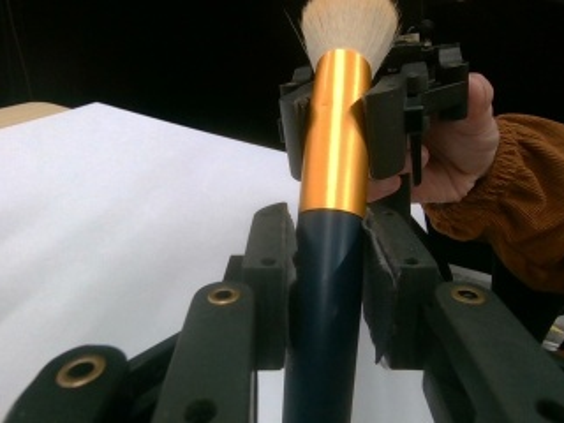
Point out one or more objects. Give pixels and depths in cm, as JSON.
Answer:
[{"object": "gold ferrule", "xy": [333, 124], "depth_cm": 9.3}]

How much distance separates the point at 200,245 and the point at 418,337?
26.4cm

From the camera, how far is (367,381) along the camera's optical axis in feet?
0.75

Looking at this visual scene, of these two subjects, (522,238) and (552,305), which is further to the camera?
(552,305)

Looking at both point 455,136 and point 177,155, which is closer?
point 455,136

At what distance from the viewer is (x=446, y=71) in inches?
5.56

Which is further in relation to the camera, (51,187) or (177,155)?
(177,155)

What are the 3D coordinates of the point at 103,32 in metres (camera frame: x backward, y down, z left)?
(-1.013, -0.474, 0.473)

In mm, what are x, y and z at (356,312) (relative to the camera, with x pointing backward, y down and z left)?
(-83, 22, -16)

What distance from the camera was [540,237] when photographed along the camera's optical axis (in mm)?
259

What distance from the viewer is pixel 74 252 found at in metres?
0.28

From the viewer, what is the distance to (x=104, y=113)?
0.55 meters

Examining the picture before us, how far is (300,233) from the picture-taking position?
0.09 meters

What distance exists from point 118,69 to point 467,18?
2.870ft

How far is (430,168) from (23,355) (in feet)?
0.81

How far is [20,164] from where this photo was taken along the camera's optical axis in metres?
0.38

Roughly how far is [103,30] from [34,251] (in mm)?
943

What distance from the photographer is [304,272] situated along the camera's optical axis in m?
0.08
